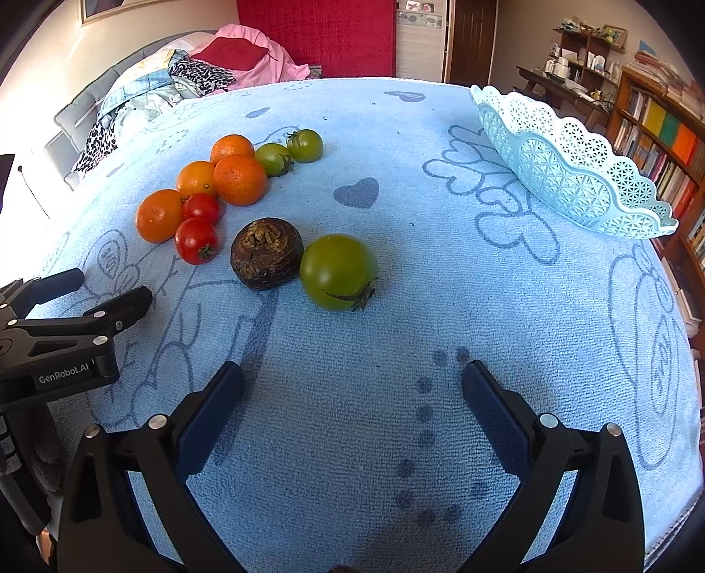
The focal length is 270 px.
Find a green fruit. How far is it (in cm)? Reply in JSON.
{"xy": [275, 158], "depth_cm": 18.3}
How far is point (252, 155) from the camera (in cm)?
18.7
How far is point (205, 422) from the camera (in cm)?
7.3
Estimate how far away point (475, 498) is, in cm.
7.6
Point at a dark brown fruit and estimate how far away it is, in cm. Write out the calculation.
Pixel: (268, 247)
Edge pixels: (233, 269), (300, 236)
Apparent size = √((300 - 233)² + (269 - 236)²) = 75 px
Actual size ≈ 3.8 cm
Depth = focal length · actual size / apparent size = 270 · 3.8 / 75 = 13.7 cm
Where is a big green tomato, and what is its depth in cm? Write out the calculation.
Pixel: (339, 269)
Edge pixels: (299, 272), (377, 272)
Apparent size = 377 - 299 = 78 px
Actual size ≈ 3.4 cm
Depth = focal length · actual size / apparent size = 270 · 3.4 / 78 = 11.8 cm
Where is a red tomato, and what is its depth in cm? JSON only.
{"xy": [197, 239], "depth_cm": 13.3}
